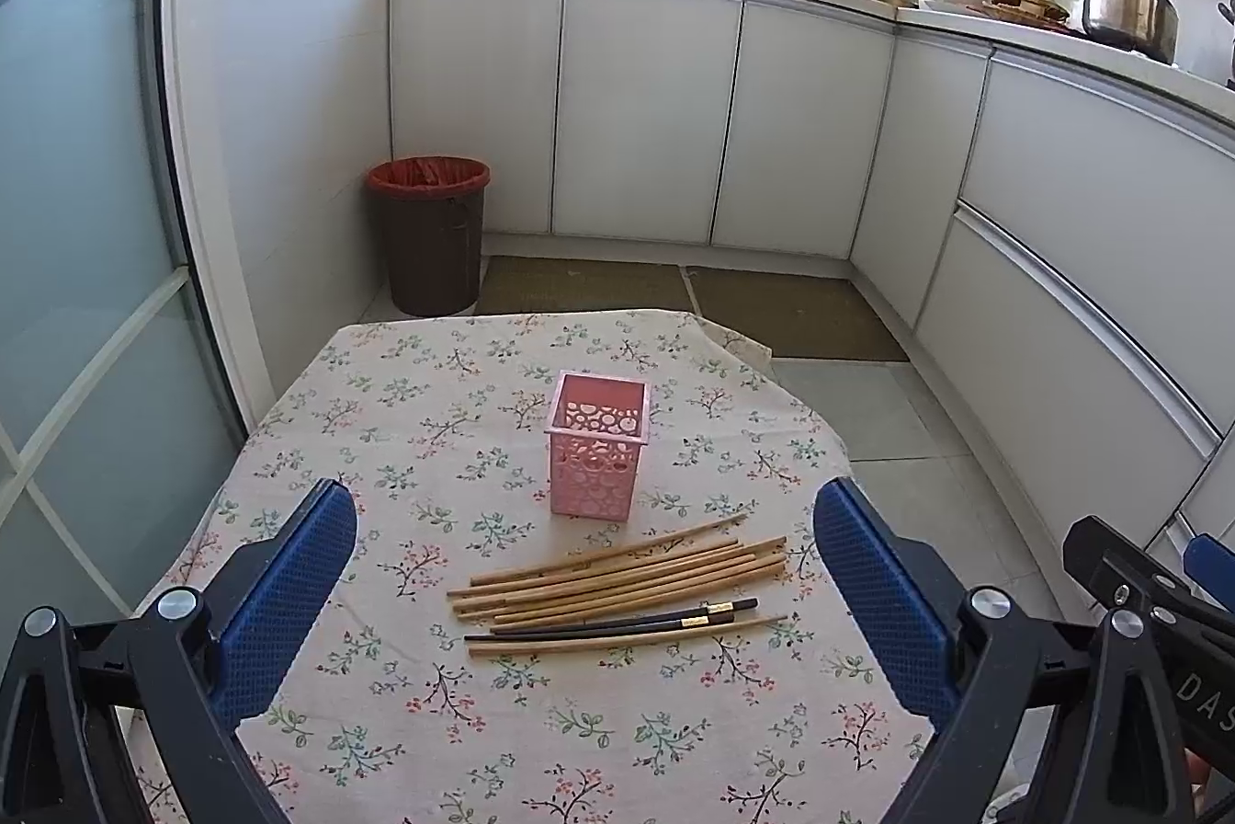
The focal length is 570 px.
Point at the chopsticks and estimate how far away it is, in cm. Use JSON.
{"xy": [626, 589], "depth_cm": 40.2}
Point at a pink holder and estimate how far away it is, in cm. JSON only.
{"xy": [595, 446], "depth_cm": 42.3}
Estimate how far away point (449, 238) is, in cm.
112.3
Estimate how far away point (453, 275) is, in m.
1.185
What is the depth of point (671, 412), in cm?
59.5
